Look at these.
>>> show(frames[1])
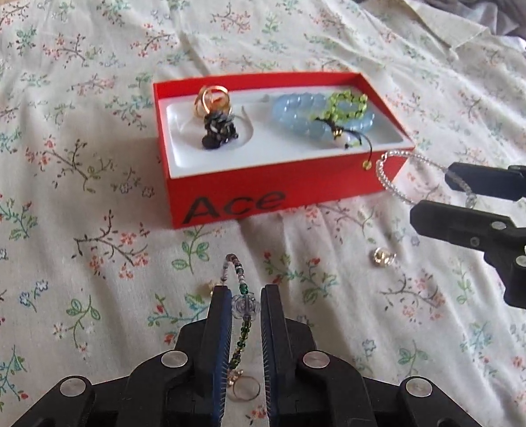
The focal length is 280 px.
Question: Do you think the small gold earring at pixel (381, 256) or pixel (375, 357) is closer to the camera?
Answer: pixel (375, 357)

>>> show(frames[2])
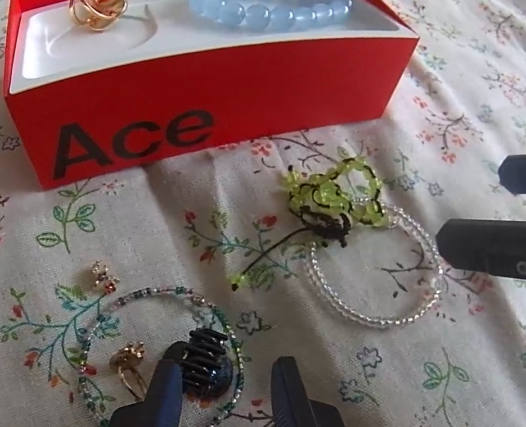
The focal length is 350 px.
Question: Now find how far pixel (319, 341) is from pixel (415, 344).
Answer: 0.040 m

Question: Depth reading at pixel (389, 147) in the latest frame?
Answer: 0.212 m

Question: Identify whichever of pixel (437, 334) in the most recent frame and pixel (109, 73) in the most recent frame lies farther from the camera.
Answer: pixel (437, 334) in the most recent frame

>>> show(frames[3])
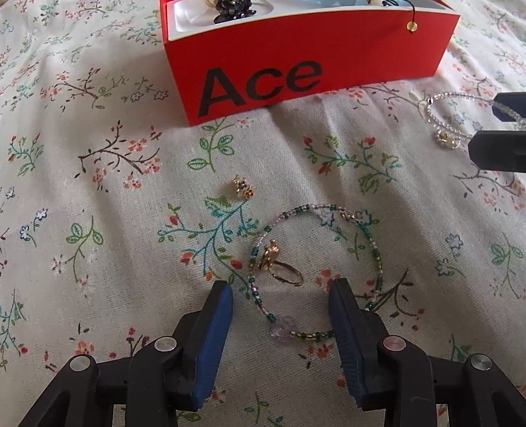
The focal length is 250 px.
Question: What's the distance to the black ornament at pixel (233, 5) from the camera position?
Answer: 0.132 m

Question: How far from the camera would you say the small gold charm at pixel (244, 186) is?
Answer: 0.139 m

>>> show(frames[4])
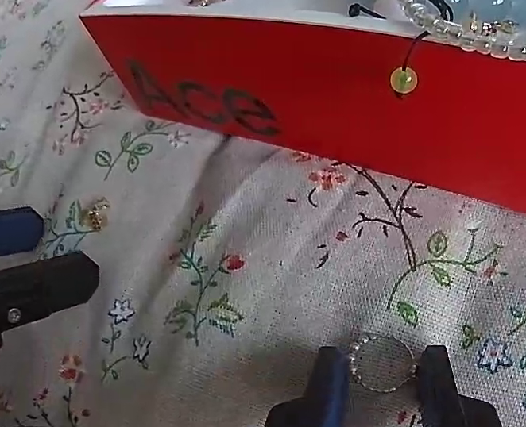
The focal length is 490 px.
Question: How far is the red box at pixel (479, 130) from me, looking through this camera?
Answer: 0.109 m

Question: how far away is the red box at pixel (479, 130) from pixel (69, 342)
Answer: 0.148 m

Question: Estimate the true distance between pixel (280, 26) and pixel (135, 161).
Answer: 0.100 m

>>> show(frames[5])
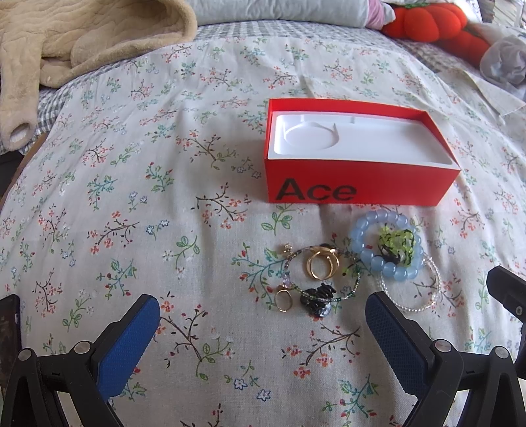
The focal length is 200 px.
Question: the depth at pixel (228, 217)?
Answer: 0.218 m

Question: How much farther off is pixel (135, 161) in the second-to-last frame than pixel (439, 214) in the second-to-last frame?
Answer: 0.061 m

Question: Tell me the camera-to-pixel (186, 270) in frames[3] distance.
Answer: 0.125 m

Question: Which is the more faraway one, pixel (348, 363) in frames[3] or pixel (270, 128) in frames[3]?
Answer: pixel (270, 128) in frames[3]

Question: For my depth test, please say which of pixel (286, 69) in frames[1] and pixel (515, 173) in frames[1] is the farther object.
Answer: pixel (286, 69) in frames[1]

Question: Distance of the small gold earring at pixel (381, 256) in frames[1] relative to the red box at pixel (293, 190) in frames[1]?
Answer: 0.084 m

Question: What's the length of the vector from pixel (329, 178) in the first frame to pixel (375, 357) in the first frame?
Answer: 0.125 m

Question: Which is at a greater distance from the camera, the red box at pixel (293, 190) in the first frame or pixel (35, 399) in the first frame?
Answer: the red box at pixel (293, 190) in the first frame

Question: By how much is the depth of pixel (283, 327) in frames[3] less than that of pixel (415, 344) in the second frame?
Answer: 0.036 m

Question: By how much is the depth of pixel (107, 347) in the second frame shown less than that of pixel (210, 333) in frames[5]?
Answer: 0.030 m

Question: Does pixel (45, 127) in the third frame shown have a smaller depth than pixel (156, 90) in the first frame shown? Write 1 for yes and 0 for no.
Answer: 1

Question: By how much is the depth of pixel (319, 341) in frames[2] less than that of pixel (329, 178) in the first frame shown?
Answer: 0.079 m

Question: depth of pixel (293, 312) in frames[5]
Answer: 0.173 m

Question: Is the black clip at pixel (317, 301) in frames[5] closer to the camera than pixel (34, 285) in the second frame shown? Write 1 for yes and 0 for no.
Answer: 0

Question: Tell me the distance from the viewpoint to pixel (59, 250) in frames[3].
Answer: 0.126 m

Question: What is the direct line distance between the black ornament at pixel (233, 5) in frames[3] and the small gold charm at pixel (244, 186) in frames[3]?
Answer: 0.102 m

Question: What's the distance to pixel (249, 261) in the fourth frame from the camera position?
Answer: 0.147 m

